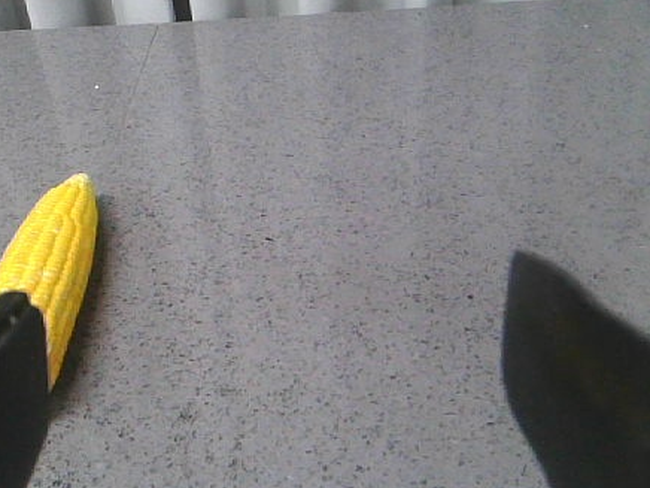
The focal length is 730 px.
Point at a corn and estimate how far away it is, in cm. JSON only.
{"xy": [46, 261], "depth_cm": 39.2}
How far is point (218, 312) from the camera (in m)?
0.42
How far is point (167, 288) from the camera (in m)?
0.43
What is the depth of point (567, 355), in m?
0.10
